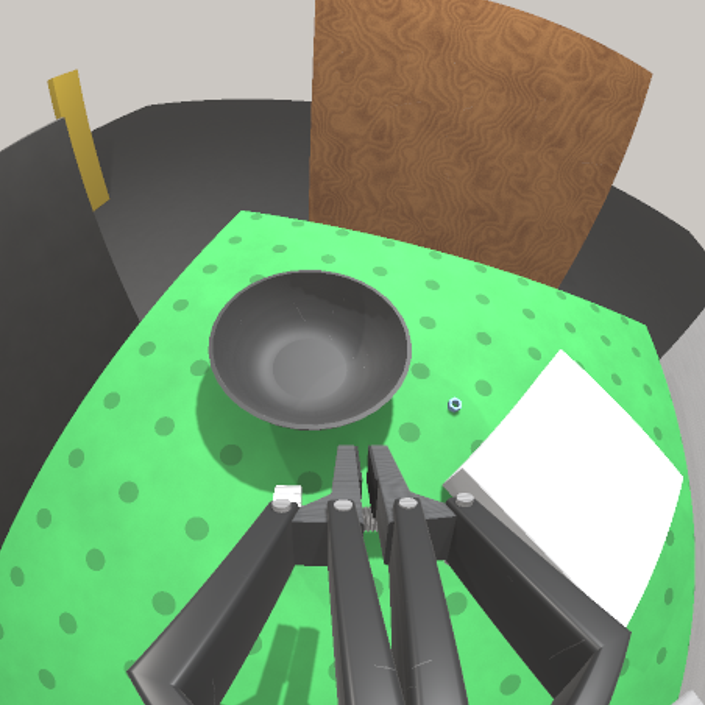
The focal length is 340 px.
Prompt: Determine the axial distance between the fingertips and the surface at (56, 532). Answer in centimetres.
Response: That'd be 2.3 centimetres.

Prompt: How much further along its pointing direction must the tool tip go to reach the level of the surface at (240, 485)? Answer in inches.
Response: Roughly 2.9 inches.

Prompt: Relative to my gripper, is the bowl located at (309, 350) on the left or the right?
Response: Looks like left.

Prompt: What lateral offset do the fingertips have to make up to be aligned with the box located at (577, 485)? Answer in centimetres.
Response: Just about 14.9 centimetres right.

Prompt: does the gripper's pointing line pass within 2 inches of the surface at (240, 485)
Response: Nope.

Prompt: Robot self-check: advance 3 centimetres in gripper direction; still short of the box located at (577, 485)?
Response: Yep.

